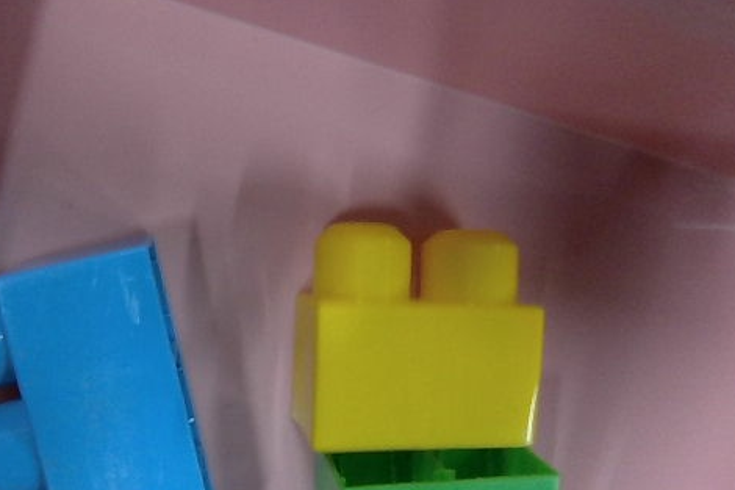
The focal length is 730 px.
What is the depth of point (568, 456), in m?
0.25
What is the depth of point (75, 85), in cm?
20.6
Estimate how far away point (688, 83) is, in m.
0.17
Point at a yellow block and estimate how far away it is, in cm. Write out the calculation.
Location: (433, 370)
Endpoints: (297, 335), (541, 347)
Size in the image = sqrt((541 - 297)^2 + (347 - 335)^2) = 244 px
True size ≈ 6.9 cm
Depth = focal length * true size / size in the image = 730 * 6.9 / 244 = 20.6 cm
